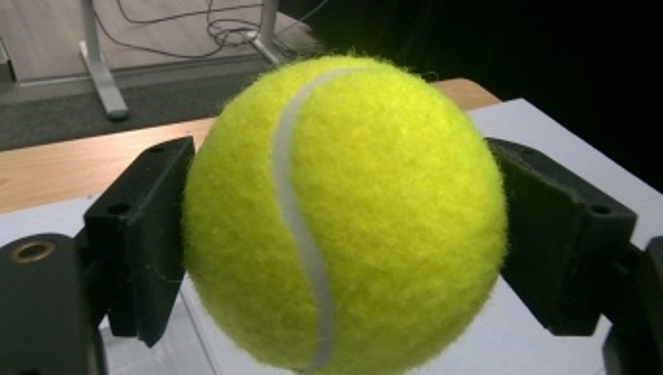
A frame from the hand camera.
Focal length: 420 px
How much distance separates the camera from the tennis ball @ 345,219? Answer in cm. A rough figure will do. roughly 7 centimeters
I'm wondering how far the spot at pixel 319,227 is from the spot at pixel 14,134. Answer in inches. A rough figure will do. roughly 64 inches
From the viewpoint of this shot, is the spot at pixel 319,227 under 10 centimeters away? yes
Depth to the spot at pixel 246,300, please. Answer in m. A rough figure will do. roughly 0.08 meters
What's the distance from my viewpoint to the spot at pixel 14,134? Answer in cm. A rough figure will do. roughly 132 centimeters
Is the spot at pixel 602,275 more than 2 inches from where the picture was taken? yes
